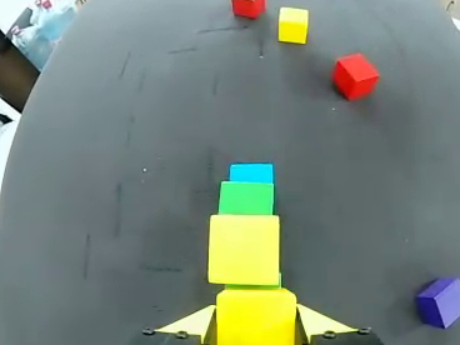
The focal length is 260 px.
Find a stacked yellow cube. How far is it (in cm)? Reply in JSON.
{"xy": [245, 250], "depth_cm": 11.4}
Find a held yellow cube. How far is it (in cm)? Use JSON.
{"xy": [255, 333], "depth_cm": 9.5}
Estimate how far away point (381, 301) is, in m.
0.186
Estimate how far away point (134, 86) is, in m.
0.245
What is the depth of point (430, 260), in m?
0.191
